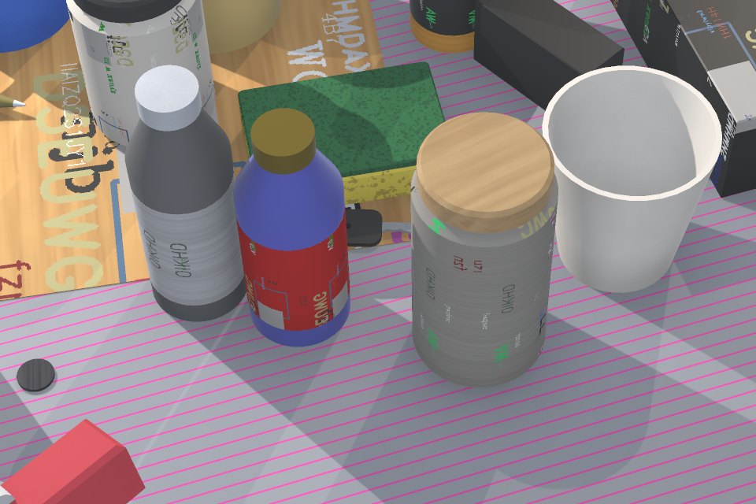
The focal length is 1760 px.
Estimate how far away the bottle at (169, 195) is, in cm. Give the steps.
Real span ≈ 5.0 cm
Edge pixels: (134, 203), (234, 183)
Span in the image = √((234 − 134)² + (203 − 183)²) = 102 px
Distance from the camera = focal length × real span / span in the image = 1760 × 5.0 / 102 = 86.3 cm
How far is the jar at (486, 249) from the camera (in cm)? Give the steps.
Real span ≈ 6.7 cm
Edge pixels: (411, 249), (552, 249)
Span in the image = 552 − 411 = 141 px
Distance from the camera = focal length × real span / span in the image = 1760 × 6.7 / 141 = 83.6 cm
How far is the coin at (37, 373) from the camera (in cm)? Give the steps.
Real span ≈ 1.9 cm
Edge pixels: (19, 383), (52, 366)
Span in the image = √((52 − 19)² + (383 − 366)²) = 37 px
Distance from the camera = focal length × real span / span in the image = 1760 × 1.9 / 37 = 90.4 cm
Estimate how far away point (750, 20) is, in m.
0.96
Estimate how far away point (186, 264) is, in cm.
88.7
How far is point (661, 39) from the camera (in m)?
0.99
